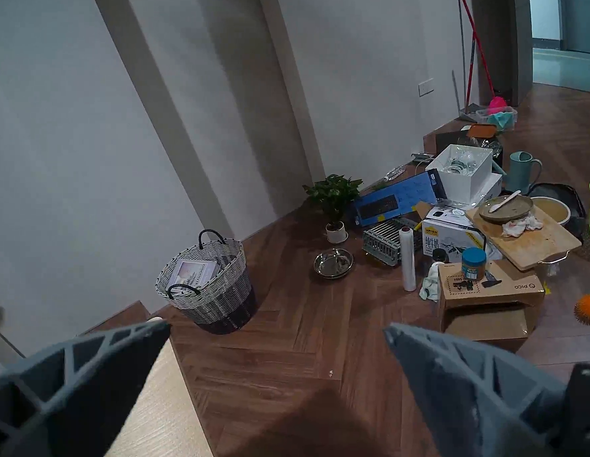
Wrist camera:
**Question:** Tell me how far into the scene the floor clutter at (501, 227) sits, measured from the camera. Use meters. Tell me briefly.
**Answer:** Looks like 1.15 m.

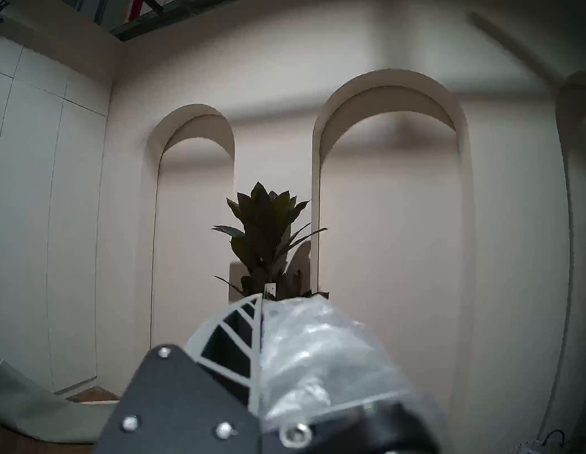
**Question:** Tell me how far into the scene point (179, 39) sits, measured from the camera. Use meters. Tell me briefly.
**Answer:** Looks like 1.86 m.

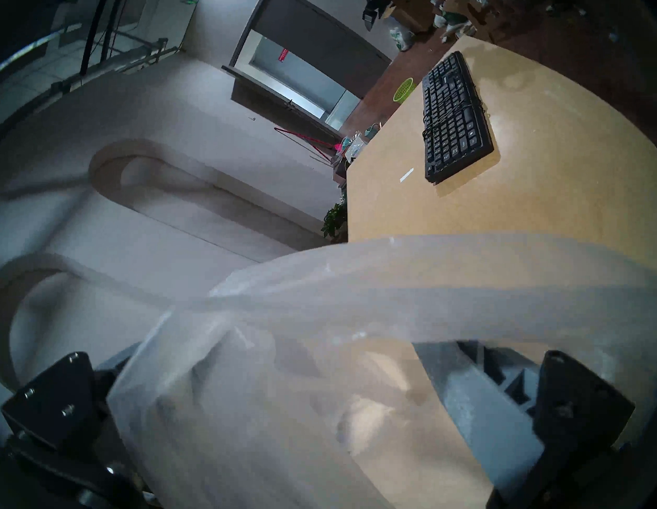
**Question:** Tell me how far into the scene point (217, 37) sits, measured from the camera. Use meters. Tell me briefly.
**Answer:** Looks like 3.33 m.

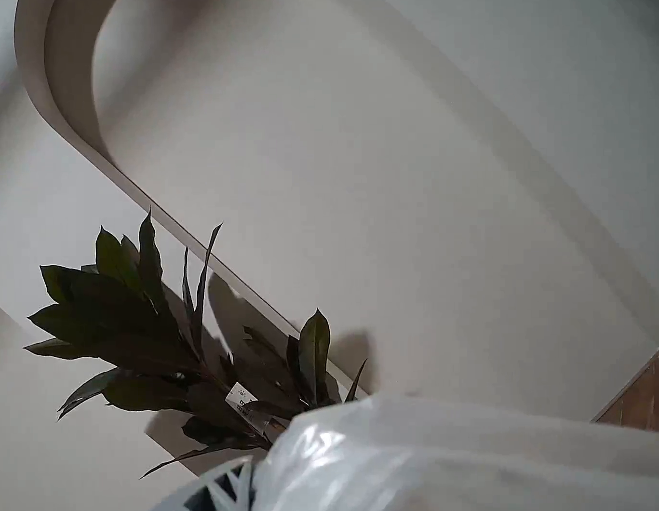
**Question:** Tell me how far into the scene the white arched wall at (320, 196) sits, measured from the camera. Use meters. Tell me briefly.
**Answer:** Looks like 1.43 m.

